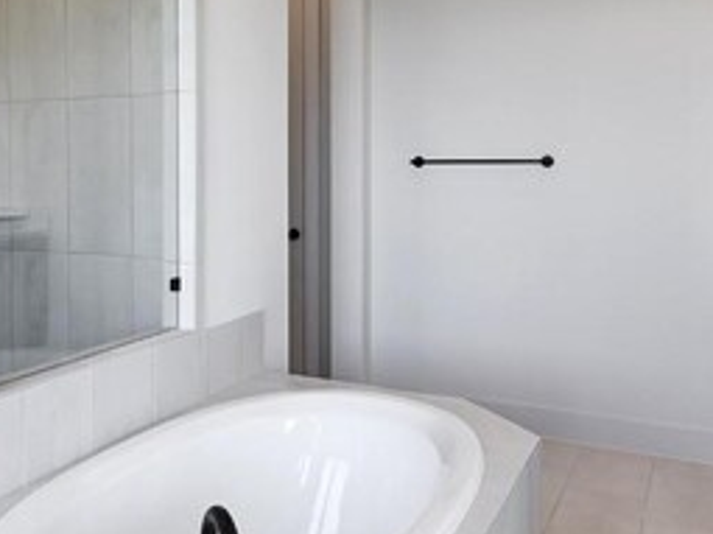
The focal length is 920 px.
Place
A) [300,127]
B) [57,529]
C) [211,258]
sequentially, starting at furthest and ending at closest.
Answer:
[300,127] > [211,258] > [57,529]

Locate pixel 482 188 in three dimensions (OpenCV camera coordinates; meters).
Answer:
(0.52, -0.33, 3.95)

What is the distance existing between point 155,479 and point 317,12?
106 inches

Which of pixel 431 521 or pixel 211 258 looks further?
pixel 211 258

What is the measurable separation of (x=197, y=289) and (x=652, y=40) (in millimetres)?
2096

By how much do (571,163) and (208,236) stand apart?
1.74 metres

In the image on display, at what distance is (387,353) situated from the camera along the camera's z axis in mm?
4162

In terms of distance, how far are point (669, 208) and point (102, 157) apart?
2.23 metres

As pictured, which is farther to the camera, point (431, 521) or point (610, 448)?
point (610, 448)

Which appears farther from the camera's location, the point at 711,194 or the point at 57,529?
the point at 711,194

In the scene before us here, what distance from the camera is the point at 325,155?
164 inches

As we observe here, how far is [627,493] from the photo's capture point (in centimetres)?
330

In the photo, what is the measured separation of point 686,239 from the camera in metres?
3.64

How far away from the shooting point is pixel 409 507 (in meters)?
2.30

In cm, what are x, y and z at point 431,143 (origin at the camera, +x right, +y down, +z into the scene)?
(32, -53, 403)

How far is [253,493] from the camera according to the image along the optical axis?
2.37m

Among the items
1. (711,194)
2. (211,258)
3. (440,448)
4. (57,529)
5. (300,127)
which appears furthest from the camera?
(300,127)

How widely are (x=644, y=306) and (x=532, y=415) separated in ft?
2.12

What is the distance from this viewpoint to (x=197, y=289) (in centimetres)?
262

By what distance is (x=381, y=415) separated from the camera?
98.3 inches

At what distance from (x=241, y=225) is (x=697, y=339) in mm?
1885

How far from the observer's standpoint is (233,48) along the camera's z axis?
110 inches

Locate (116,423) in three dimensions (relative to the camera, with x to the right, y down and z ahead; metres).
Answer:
(-0.61, 0.39, 2.24)
